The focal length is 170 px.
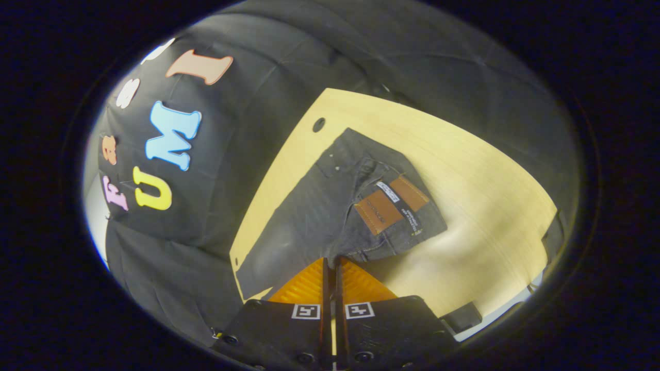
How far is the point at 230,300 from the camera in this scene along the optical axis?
1312mm

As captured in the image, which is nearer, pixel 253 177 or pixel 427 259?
pixel 427 259

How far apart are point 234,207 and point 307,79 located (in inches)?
34.90

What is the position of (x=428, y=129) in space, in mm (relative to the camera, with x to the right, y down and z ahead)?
(174, -123, 239)

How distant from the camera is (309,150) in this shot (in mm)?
483

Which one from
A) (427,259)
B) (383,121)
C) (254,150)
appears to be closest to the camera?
(427,259)

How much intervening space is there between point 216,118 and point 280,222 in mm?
574

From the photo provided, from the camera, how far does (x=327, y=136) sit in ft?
1.437

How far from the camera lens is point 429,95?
0.445m

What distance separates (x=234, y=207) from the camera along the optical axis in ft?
2.896

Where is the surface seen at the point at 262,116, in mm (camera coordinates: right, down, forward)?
(-305, -374, 623)

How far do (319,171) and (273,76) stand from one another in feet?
1.830

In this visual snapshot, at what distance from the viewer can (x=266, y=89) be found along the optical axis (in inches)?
21.46

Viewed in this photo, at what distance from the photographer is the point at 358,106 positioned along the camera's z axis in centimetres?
38.3

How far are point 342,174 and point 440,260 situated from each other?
0.255 metres

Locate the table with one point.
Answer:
(490, 205)

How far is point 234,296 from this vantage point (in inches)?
53.38

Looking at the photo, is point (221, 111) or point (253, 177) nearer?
point (221, 111)

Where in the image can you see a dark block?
(461,315)
